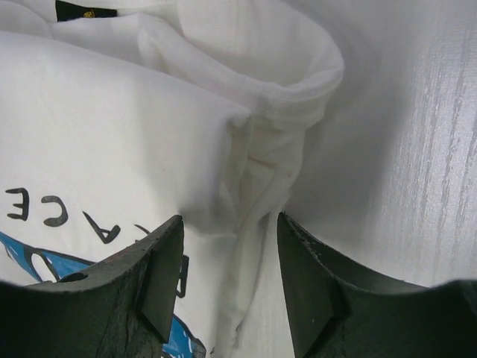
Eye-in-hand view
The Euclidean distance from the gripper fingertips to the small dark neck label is 136 millimeters.
